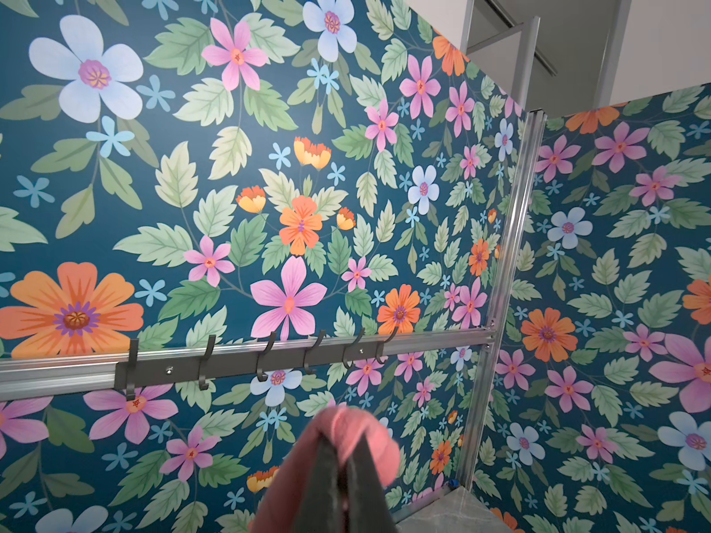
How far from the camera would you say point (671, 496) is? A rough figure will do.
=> ~55 cm
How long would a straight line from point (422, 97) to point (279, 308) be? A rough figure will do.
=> ~43 cm
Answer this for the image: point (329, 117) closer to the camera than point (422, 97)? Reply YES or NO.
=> YES
